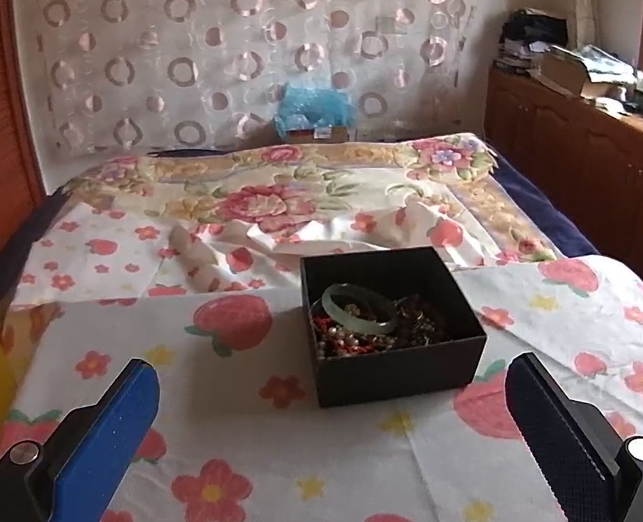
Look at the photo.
**Relative to the spot at pixel column 252, row 429, how far back does the spot at pixel column 220, row 82 sit in centimeters? Tell me briefly.**
Roughly 162.0 cm.

**Estimate how far from the lens the black open box located at column 390, row 323 is. Report lengths in centimeters. Tell me briefly.**
It's roughly 36.2 cm from the lens.

**I'd like the distance from the camera to the spot at pixel column 544, row 457. Report lengths in centimeters. Tell me briefly.**
It's 8.3 cm away.

**Which is farther from the spot the photo was taken from, the spot at pixel column 591, row 128 or the spot at pixel column 91, row 510? Tell me briefly.**
The spot at pixel column 591, row 128.

**quick q: the spot at pixel column 8, row 81 farther from cam than the spot at pixel column 362, row 317?**
Yes

**Judging from the image, how far is the black open box located at column 390, row 323 from the spot at pixel column 220, row 82 in centimeters? Tell me briefly.**
My estimate is 188.8 cm.

